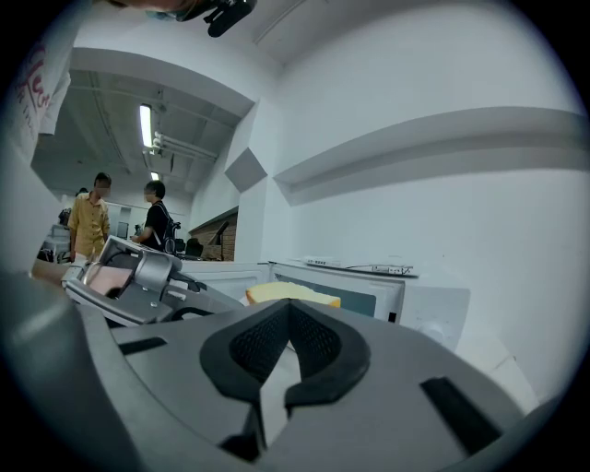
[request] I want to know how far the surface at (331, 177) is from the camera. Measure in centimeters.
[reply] 71.0 centimeters.
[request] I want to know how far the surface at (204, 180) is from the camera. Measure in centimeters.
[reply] 324.0 centimeters.
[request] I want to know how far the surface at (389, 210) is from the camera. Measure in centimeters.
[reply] 49.2 centimeters.
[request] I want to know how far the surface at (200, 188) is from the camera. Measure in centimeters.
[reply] 344.0 centimeters.
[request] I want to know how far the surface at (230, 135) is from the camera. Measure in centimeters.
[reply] 223.4 centimeters.
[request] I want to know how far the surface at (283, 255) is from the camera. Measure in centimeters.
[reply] 83.9 centimeters.
